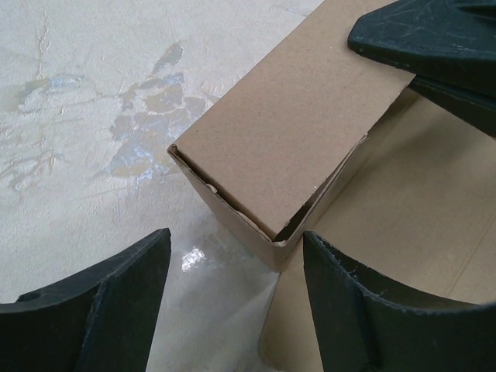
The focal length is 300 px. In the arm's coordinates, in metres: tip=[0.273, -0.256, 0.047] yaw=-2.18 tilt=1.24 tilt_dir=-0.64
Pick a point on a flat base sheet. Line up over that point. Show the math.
Flat base sheet: at (403, 225)
Going straight down, the gripper lands at: (236, 238)
Gap right in the picture ≈ 0.115 m
Gap up in the picture ≈ 0.020 m
Picture right, in the arm's axes = (cos(yaw), sin(yaw)) = (cos(-2.18), sin(-2.18)) = (-0.572, -0.820)
Picture up, in the arm's axes = (-sin(yaw), cos(yaw)) = (0.820, -0.572)
Move = gap right × picture right + gap up × picture up = 0.115 × (-0.572, -0.820) + 0.020 × (0.820, -0.572) = (-0.049, -0.106) m
Goal = tip + move = (0.273, -0.256) + (-0.049, -0.106) = (0.224, -0.362) m
Length of the move = √((-0.049)² + (-0.106)²) = 0.117 m
Lined up before the move (within 0.02 m)? 0.117 ≥ 0.02, so no
